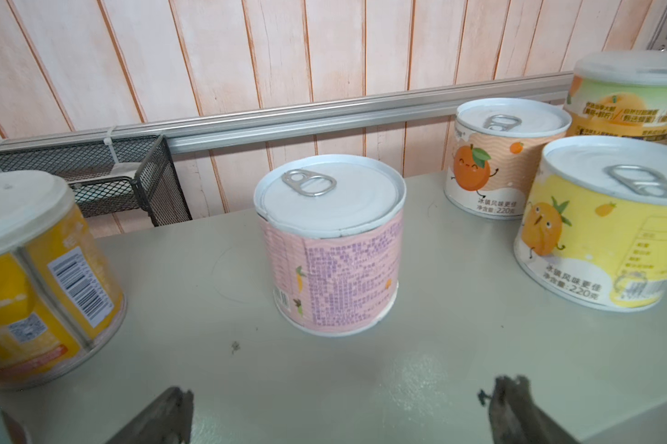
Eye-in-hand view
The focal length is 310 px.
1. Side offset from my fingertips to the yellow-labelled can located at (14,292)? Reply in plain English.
The left/right displacement of the yellow-labelled can located at (14,292) relative to the tool tip is 0.127 m to the left.
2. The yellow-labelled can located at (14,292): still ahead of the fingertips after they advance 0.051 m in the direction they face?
no
